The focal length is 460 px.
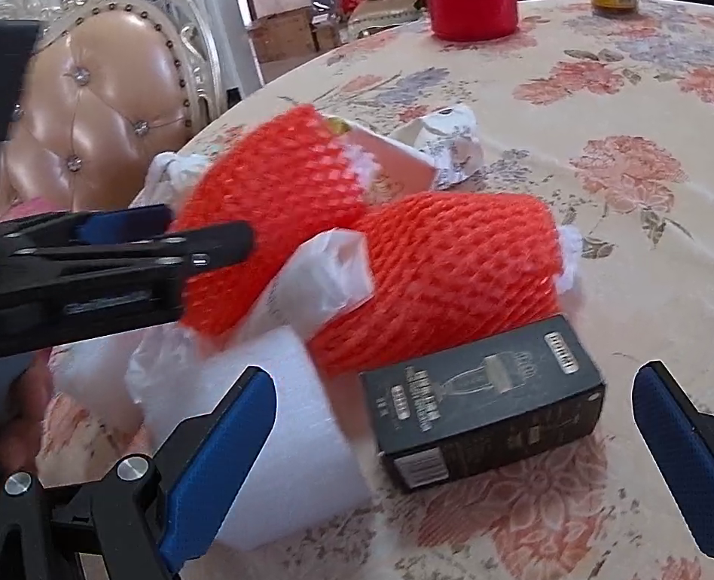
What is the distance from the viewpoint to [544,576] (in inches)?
5.34

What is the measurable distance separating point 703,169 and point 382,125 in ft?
0.966

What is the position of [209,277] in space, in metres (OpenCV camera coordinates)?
(-0.071, -0.005, 0.214)

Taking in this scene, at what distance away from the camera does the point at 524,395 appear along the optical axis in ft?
0.492

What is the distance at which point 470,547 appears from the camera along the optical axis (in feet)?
0.500

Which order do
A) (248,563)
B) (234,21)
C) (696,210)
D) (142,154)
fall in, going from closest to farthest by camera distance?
(248,563) < (696,210) < (142,154) < (234,21)

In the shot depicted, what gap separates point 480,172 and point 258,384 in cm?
26.8

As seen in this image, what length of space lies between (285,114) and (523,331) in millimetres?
150

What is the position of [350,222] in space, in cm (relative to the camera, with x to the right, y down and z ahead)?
(-0.3, -3.2, 22.1)

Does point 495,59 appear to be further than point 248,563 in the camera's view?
Yes

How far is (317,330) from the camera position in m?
0.194

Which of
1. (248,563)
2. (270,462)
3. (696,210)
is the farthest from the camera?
(696,210)

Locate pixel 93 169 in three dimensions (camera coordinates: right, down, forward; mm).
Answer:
(-408, -164, 605)

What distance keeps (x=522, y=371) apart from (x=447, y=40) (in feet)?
1.979

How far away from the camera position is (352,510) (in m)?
0.176

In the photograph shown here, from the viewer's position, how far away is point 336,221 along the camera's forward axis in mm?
218

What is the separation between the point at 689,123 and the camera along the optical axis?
31.9 centimetres

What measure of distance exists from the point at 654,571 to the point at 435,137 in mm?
280

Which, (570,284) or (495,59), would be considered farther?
(495,59)

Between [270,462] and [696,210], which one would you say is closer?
[270,462]

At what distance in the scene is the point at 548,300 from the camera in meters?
0.195

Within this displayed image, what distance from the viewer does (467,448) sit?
0.153 metres

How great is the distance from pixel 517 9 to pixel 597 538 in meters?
0.681
